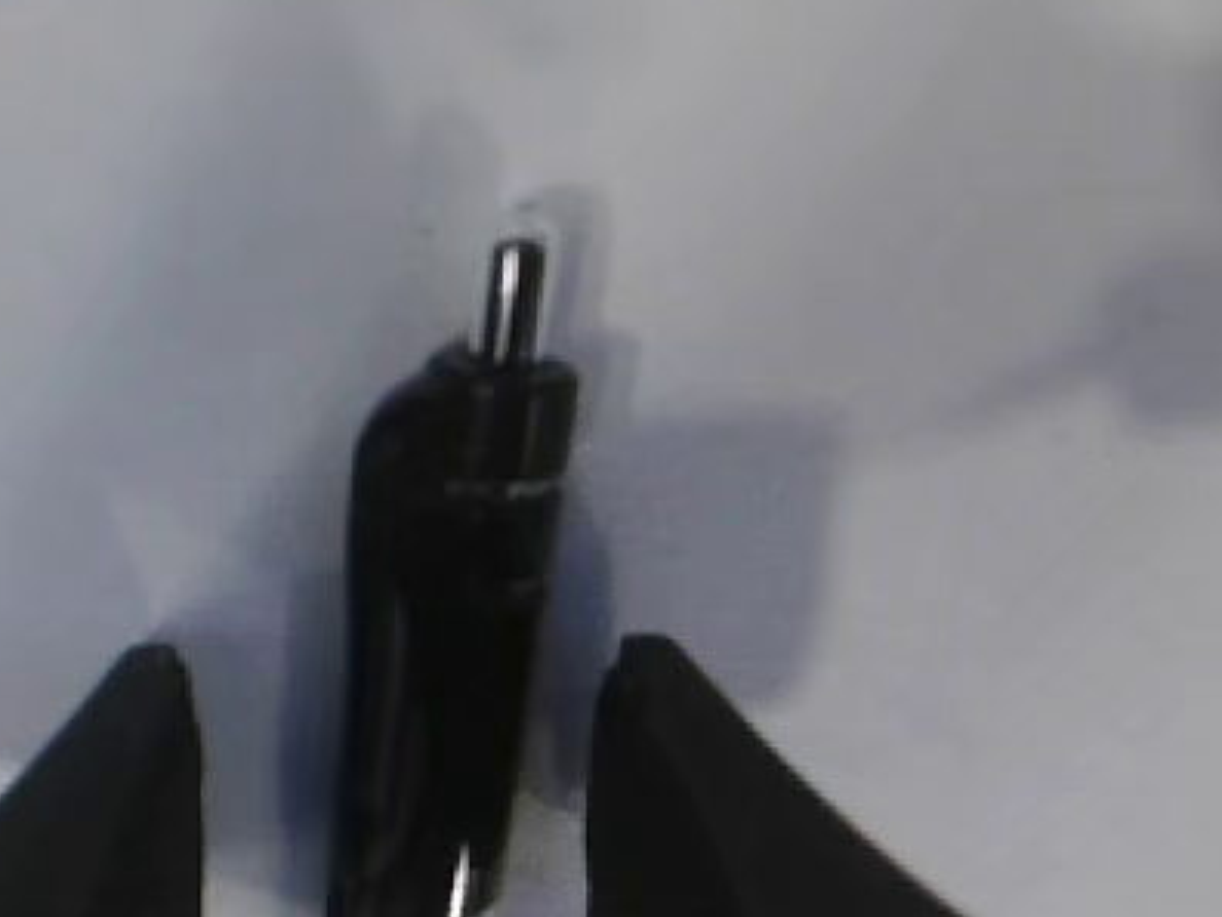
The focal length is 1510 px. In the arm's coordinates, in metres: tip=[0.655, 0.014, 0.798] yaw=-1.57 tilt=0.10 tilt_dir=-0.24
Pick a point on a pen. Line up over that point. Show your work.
Pen: pixel (452, 582)
Spot straight below the gripper: (386, 685)
Gap right in the picture ~ 0.004 m
Gap up in the picture ~ 0.013 m
Picture right, in the arm's axes = (cos(yaw), sin(yaw)) = (cos(-1.57), sin(-1.57)) = (0.001, -1.000)
Picture up, in the arm's axes = (-sin(yaw), cos(yaw)) = (1.000, 0.001)
Move = gap right * picture right + gap up * picture up = 0.004 * (0.001, -1.000) + 0.013 * (1.000, 0.001) = (0.013, -0.004) m
Goal = tip + move = (0.655, 0.014) + (0.013, -0.004) = (0.668, 0.010) m
Length of the move = sqrt(0.013**2 + (-0.004)**2) = 0.014 m
Lined up to begin with (within 0.02 m)? 0.014 < 0.02, so yes
